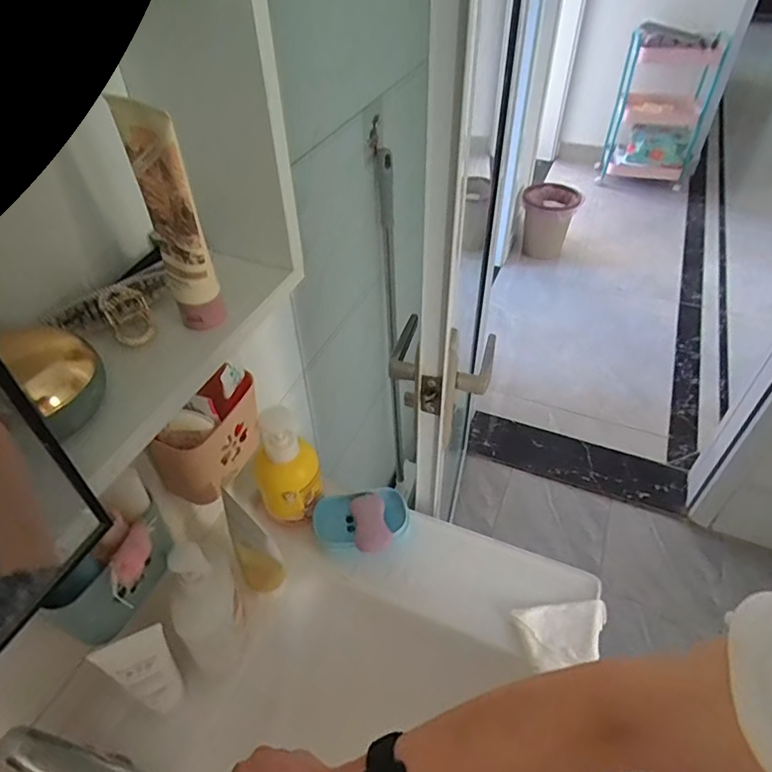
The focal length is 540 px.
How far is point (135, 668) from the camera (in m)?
0.49
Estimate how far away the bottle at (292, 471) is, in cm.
65.6
